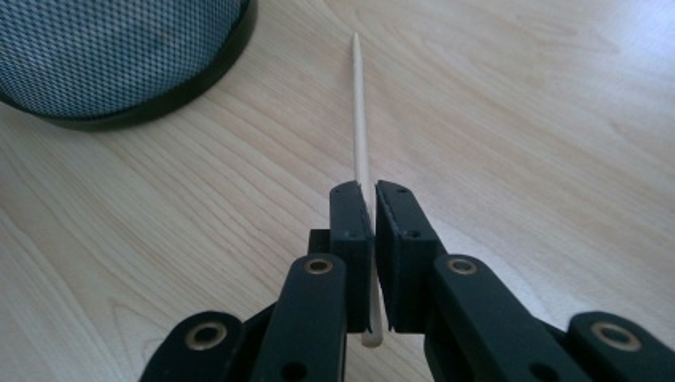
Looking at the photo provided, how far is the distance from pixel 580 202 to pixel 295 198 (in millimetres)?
141

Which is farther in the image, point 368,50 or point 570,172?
point 368,50

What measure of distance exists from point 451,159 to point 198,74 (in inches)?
6.50

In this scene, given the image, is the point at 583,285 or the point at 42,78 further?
the point at 42,78

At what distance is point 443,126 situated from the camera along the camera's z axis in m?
0.191

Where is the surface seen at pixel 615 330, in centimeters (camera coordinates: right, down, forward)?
(4.5, 2.2, 5.5)

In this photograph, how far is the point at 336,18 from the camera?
236 mm

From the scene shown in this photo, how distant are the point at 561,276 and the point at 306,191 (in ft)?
0.416

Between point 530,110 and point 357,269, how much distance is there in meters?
0.164

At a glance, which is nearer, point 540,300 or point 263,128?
point 540,300

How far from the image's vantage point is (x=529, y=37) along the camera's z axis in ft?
0.687

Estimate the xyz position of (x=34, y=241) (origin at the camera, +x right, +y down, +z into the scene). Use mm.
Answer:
(-171, 29, 194)

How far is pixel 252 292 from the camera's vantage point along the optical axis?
168mm

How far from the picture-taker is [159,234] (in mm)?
186

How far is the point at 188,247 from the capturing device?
18.1cm

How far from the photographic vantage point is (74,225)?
0.195m

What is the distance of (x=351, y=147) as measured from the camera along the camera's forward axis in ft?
0.635

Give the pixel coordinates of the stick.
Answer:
(360, 136)
